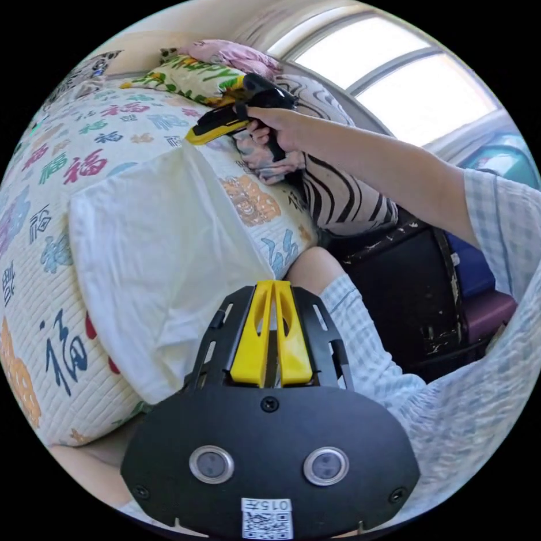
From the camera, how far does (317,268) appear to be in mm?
372

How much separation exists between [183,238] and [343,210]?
440 millimetres

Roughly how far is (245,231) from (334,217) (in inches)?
11.69

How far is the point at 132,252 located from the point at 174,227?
82 mm

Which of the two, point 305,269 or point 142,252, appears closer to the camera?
point 142,252

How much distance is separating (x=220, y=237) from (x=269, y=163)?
0.360 m

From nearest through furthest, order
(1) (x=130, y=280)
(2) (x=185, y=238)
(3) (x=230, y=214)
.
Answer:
(1) (x=130, y=280), (2) (x=185, y=238), (3) (x=230, y=214)

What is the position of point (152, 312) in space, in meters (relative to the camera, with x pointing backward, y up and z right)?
(-0.181, -0.055, -0.161)

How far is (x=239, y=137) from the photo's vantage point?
0.474 metres

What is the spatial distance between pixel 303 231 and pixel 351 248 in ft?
0.647

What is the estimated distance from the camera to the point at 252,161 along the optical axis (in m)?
0.484

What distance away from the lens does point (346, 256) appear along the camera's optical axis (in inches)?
22.14

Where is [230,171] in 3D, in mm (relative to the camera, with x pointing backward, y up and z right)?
(-421, 292, -119)

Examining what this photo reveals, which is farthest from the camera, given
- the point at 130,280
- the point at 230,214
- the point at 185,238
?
the point at 230,214

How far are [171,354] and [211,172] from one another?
40.6 cm

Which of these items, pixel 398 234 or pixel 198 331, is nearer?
pixel 198 331

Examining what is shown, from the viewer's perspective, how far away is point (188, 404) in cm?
4.1

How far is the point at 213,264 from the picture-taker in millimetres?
271

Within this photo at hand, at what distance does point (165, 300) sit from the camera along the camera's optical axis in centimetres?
20.2

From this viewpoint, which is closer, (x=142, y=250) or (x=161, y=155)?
(x=142, y=250)

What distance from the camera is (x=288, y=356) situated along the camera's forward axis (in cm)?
6.6

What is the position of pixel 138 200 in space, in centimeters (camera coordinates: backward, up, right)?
(-21.7, 12.7, -23.5)

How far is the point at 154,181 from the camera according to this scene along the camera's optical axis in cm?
25.5
